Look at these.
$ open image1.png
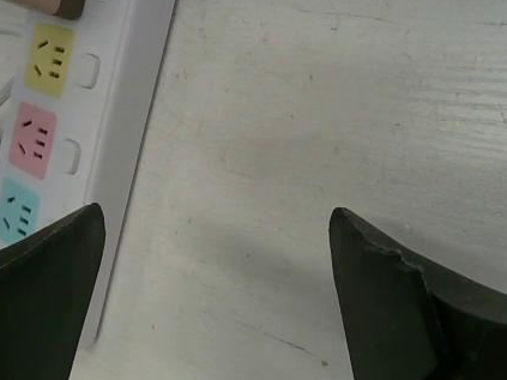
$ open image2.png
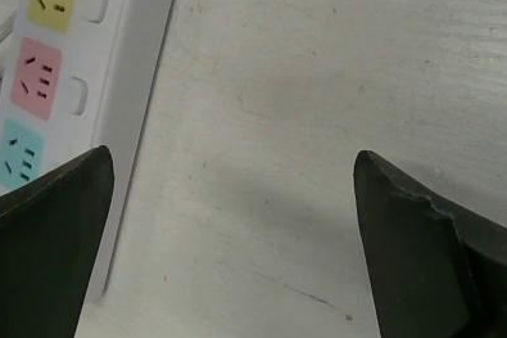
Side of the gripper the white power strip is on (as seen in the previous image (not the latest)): left
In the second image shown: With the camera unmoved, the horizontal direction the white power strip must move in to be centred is right.
